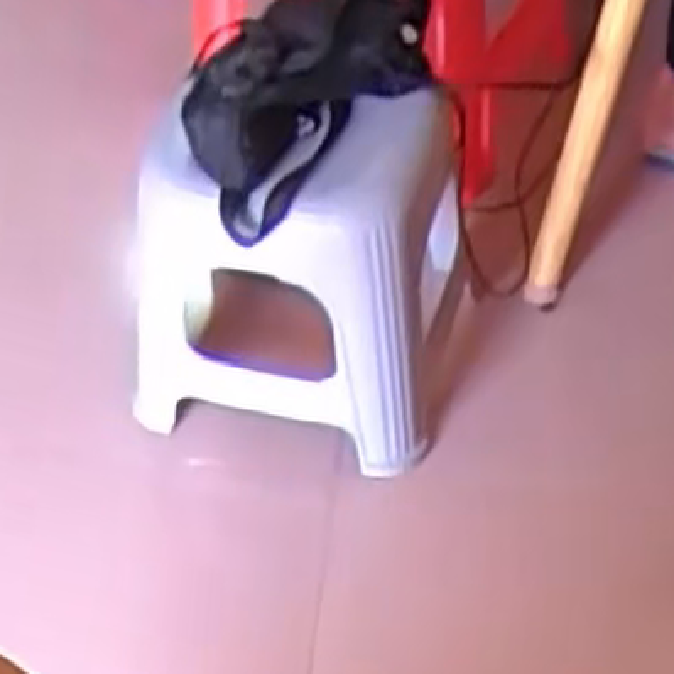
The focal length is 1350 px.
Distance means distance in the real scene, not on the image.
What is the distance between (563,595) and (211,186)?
579mm

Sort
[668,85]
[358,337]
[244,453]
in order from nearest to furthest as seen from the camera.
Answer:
[358,337]
[244,453]
[668,85]

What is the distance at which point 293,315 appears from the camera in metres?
1.244

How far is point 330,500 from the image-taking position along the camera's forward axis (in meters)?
1.371

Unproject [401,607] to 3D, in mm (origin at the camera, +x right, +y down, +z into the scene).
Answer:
(68, 288, 1416)

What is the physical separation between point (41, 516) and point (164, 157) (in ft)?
1.567

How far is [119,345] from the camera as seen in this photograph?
1.416 meters

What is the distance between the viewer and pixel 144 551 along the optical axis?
145.5 cm

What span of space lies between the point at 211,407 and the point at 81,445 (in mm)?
184

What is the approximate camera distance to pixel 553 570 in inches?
55.38

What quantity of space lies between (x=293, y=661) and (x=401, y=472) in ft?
0.862

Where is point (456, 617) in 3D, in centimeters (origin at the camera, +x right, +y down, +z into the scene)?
(12.7, 29.8, 141.4)

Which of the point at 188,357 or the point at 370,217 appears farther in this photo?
the point at 188,357

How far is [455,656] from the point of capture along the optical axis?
1418mm

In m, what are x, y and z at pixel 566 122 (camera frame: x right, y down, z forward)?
(0.240, -0.222, 1.446)

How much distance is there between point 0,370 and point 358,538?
1.564 ft

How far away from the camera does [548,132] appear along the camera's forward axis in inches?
57.38

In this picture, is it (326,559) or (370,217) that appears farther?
(326,559)

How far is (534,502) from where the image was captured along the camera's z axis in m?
1.410

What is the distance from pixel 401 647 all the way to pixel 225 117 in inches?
24.25

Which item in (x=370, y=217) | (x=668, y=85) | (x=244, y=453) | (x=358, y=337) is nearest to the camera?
(x=370, y=217)

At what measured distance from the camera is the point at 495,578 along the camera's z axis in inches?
55.28

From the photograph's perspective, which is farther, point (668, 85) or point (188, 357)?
point (668, 85)
